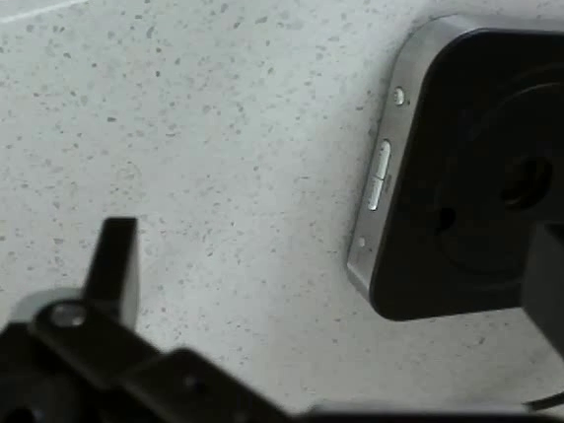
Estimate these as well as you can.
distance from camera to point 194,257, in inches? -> around 15.7 in
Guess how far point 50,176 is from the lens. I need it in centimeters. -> around 33.9 cm
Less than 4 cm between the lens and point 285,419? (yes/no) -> no
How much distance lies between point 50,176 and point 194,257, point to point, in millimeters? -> around 96 mm
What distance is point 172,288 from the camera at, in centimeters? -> around 40.1 cm
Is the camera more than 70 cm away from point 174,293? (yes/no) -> no
